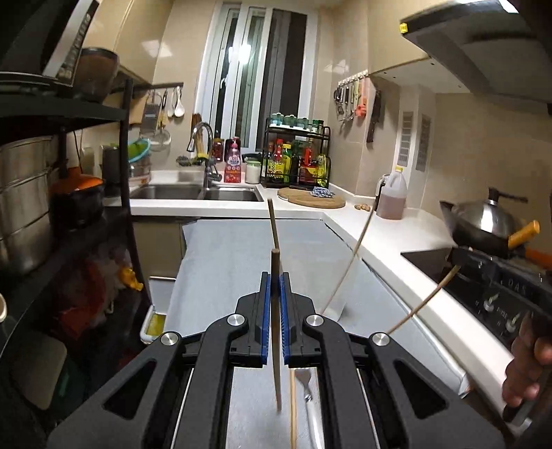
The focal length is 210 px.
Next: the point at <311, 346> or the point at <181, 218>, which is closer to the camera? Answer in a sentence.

The point at <311, 346> is closer.

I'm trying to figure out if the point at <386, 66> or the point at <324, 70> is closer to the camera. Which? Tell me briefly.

The point at <386, 66>.

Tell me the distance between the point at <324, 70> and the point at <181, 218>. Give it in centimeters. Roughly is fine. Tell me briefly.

Straight line: 133cm.

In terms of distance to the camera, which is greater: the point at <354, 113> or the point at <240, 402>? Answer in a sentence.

The point at <354, 113> is the farther one.

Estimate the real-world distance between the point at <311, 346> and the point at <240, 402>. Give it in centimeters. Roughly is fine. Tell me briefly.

approx 25cm

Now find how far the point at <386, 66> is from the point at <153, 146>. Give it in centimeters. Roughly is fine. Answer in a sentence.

I get 136cm.

